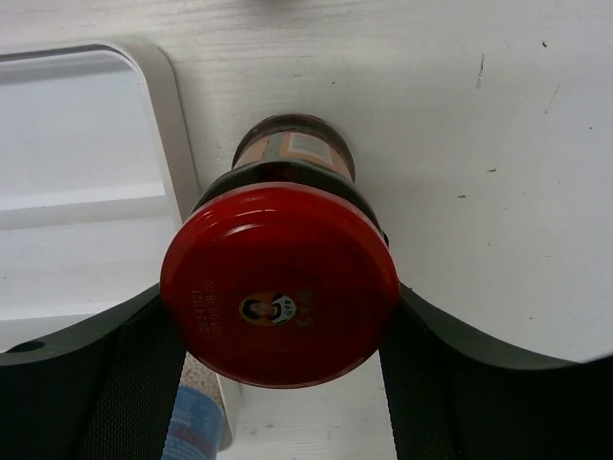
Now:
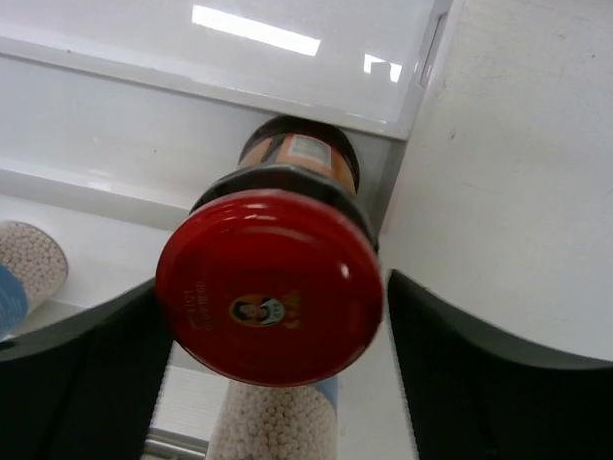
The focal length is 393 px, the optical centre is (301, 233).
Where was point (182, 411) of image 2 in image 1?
out of view
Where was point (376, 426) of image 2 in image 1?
[323, 454]
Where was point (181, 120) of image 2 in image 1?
[15, 247]
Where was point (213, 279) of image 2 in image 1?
moved
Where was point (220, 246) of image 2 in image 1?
moved
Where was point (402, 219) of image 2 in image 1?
hidden
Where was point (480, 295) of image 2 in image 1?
hidden
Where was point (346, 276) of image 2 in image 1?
moved
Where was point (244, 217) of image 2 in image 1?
moved
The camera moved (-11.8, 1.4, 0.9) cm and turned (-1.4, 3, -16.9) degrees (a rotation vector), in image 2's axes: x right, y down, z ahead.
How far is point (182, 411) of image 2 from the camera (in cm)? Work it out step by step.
In image 1: out of view, so can't triangulate
Estimated depth ≈ 34.6 cm
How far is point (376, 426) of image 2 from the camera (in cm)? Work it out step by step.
In image 1: (323, 454)
Lens distortion: small
Corrected for the turn = (323, 454) rotated by (1.4, -3, 16.9) degrees = (239, 436)
Disparity in x = 239 − 376 = -137 px
Pixels from centre = 239 − 301 = -62 px
Depth = (focal length × move right − pixels from centre × move ahead) / disparity = (393 × (-11.8) − (-62) × 0.9) / (-137) = (-4637.4 − (-55.8)) / (-137) = -4581.6 / (-137) = 33.4 cm
